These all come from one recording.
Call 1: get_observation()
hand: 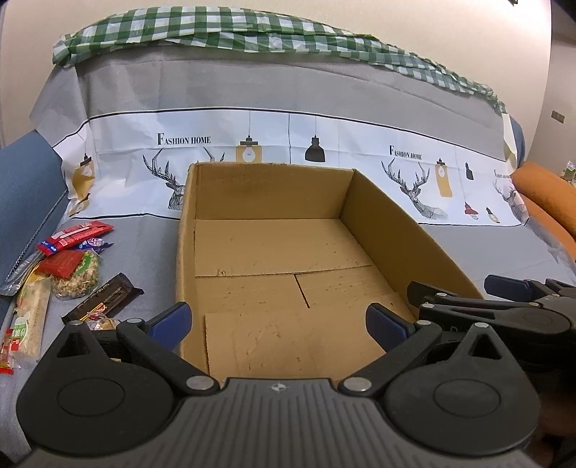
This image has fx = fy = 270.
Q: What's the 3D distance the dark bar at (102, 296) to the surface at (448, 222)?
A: 78.8 cm
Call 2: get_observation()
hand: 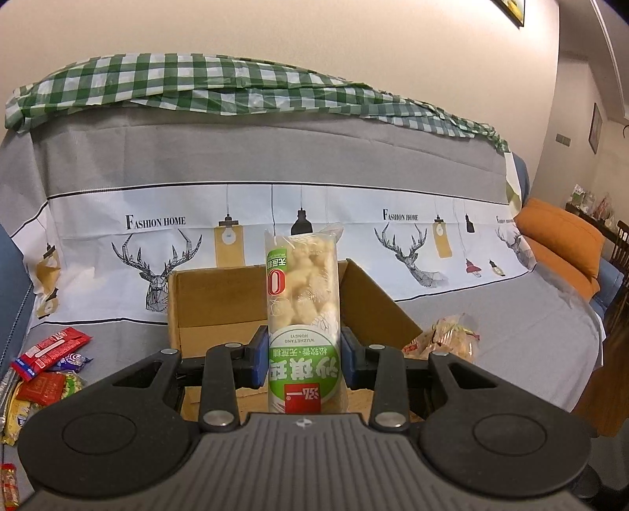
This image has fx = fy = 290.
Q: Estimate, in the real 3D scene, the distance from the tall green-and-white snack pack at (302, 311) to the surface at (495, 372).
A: 53.0 cm
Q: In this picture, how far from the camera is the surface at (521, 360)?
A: 49.0 cm
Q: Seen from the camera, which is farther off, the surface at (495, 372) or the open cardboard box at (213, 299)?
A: The surface at (495, 372)
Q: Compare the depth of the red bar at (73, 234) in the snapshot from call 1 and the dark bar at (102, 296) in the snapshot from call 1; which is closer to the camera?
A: The dark bar
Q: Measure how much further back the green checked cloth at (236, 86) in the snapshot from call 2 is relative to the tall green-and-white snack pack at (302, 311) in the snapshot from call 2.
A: 37.2 cm
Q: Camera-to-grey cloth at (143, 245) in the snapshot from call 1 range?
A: 38.8 cm
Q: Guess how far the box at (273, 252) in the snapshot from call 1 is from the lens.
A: 39.3 cm
